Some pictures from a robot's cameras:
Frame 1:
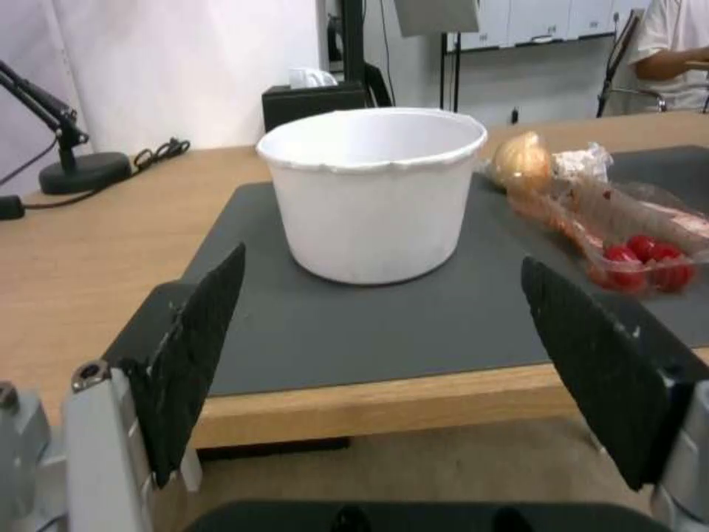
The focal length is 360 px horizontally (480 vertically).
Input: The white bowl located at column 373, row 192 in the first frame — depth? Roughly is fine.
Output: about 0.29 metres
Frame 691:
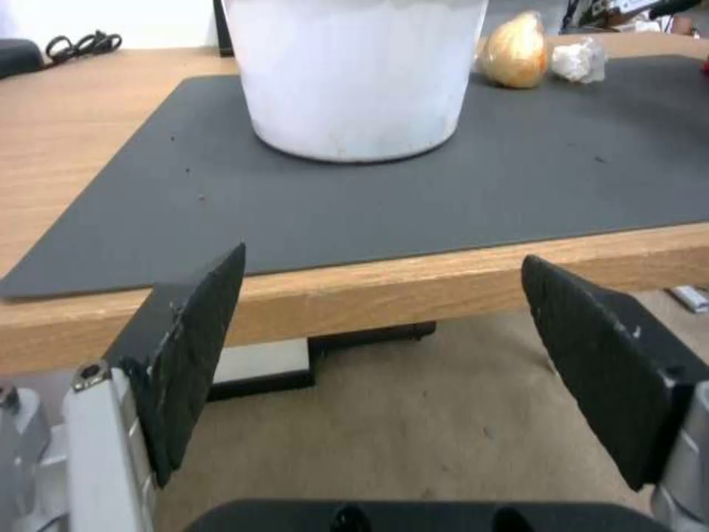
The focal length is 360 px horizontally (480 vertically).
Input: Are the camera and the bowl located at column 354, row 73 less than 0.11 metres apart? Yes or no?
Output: no
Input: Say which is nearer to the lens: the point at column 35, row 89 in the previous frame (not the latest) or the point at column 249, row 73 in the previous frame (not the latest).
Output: the point at column 35, row 89 in the previous frame (not the latest)
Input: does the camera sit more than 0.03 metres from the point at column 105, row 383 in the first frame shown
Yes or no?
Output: yes
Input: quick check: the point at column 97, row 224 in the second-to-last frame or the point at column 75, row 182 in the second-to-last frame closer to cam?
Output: the point at column 97, row 224 in the second-to-last frame
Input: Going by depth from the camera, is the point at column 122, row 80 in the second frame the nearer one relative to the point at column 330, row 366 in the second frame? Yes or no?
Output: yes
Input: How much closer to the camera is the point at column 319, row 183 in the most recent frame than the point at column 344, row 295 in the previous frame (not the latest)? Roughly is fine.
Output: 0.08 metres
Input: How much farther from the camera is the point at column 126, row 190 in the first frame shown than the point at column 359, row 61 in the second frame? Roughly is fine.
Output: 0.39 metres
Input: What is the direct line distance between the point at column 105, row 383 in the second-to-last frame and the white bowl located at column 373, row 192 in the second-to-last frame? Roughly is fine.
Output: about 0.23 metres
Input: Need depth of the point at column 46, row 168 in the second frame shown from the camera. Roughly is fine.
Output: about 0.27 metres
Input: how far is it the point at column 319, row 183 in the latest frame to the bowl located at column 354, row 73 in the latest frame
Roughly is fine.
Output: about 0.06 metres
